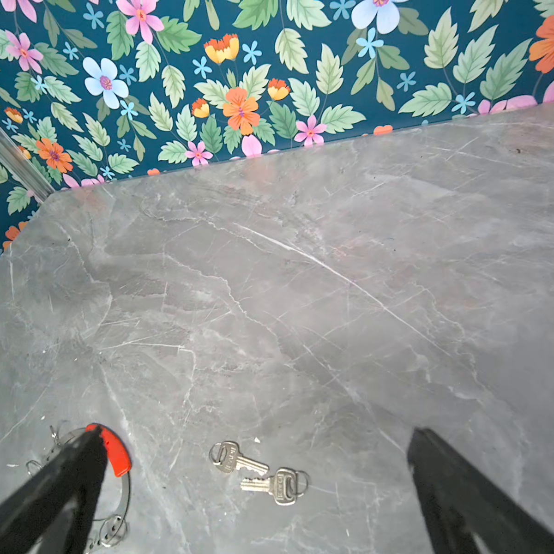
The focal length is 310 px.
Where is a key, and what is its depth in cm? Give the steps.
Position in the image: (279, 485)
Endpoints: (240, 486), (296, 486)
Span in pixels = 296 - 240 = 56 px
Real span ≈ 5.0 cm
Distance = focal length × real span / span in pixels = 310 × 5.0 / 56 = 27.7 cm
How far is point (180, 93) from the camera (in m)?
0.591
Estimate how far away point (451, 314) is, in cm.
32.0
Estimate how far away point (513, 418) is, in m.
0.254
